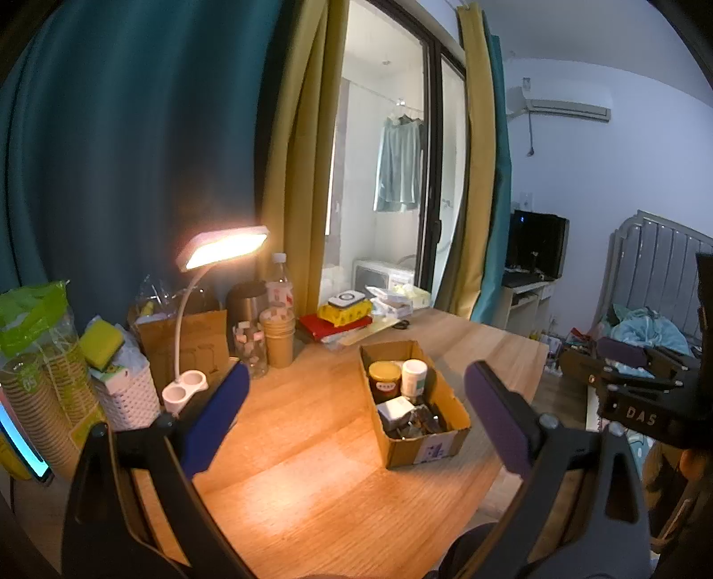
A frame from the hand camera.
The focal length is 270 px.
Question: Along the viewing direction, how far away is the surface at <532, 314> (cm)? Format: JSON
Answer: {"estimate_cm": 156.1}

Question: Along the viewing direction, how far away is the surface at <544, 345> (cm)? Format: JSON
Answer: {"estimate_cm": 63.4}

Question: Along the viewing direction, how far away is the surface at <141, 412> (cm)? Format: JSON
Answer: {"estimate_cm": 27.9}

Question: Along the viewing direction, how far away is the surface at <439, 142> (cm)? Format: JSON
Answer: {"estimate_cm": 122.7}

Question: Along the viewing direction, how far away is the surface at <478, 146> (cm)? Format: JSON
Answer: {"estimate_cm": 115.8}

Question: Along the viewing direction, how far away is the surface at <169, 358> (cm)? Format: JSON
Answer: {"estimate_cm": 37.6}

